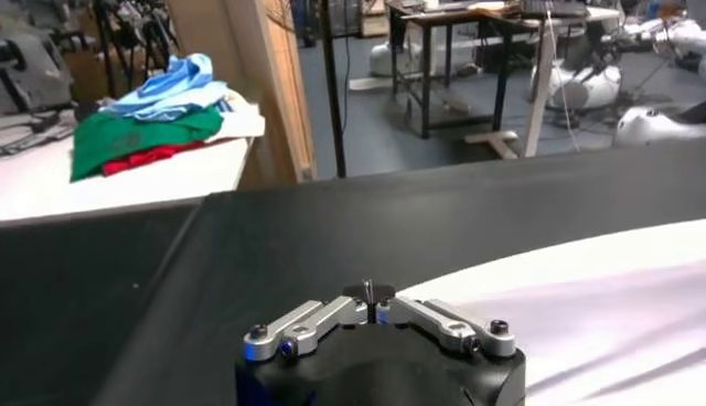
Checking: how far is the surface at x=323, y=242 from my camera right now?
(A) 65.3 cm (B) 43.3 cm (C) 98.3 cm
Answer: (B) 43.3 cm
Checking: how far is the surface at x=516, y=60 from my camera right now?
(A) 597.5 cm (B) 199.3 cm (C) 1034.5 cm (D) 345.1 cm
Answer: (D) 345.1 cm
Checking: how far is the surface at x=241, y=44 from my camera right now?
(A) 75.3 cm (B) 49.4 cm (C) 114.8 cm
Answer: (C) 114.8 cm
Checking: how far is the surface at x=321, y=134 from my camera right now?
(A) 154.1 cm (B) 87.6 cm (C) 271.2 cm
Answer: (C) 271.2 cm
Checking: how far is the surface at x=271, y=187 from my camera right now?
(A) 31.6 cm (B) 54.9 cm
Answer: (B) 54.9 cm
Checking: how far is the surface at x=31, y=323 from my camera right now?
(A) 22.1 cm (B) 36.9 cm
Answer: (B) 36.9 cm
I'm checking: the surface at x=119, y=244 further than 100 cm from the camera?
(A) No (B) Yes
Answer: (A) No
